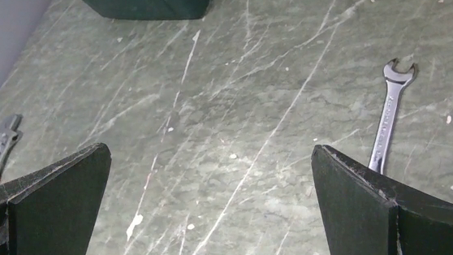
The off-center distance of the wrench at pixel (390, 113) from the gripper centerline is 17.7 centimetres to the right.
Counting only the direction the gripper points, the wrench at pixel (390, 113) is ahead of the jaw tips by 14.9 centimetres.
